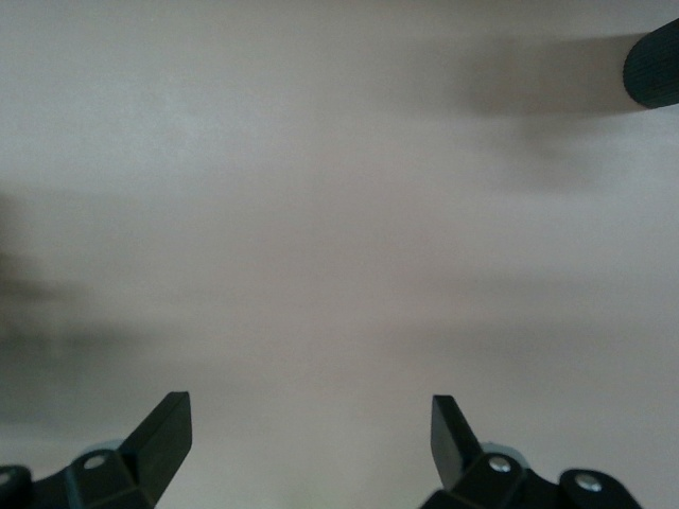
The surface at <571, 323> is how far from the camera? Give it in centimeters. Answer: approximately 60.1 centimeters
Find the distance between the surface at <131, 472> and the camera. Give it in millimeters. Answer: approximately 112 millimeters
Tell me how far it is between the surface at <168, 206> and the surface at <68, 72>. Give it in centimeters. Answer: approximately 21.6 centimeters
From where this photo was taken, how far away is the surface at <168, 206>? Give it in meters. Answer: approximately 0.577 meters
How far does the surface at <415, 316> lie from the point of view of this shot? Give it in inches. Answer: approximately 23.7 inches
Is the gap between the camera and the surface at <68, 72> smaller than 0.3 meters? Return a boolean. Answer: false
